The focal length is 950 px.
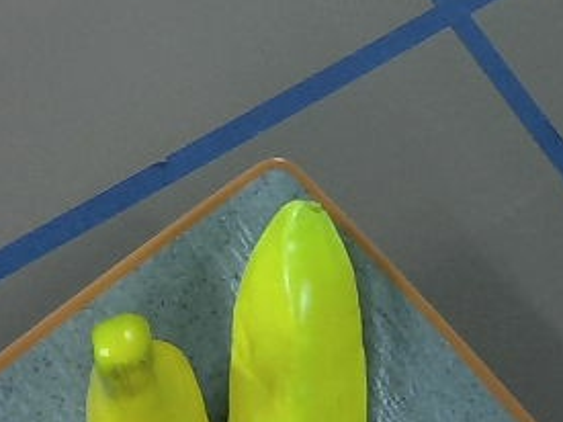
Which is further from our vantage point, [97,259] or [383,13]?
[383,13]

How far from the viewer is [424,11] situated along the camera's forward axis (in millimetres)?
384

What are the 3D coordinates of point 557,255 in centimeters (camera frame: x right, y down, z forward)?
(10.6, 1.7, 36.0)

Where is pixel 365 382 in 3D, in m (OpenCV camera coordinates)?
(0.024, 0.049, 0.276)

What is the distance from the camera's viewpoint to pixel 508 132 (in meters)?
0.372

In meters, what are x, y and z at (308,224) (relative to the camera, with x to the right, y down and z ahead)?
(0.008, 0.004, 0.268)

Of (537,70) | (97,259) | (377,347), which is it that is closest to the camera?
(377,347)

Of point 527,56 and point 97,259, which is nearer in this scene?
point 97,259

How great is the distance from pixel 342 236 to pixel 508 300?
9.3 centimetres

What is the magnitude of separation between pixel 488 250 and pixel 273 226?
119 mm

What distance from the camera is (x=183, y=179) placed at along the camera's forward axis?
1.186 ft

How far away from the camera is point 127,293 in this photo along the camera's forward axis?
291 millimetres

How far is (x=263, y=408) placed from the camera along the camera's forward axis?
0.862 ft

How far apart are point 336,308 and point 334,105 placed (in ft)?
0.411

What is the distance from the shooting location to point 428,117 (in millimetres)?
372

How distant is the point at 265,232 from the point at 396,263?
95 mm

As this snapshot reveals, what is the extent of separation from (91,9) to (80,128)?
0.164ft

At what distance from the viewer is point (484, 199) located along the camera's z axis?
1.195ft

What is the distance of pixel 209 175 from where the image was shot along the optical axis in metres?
0.362

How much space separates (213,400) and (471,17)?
0.192 meters

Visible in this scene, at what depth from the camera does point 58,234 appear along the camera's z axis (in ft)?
1.162

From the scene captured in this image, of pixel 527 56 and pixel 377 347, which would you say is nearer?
pixel 377 347

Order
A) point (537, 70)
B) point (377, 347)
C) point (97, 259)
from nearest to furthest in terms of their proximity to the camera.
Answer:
point (377, 347) < point (97, 259) < point (537, 70)
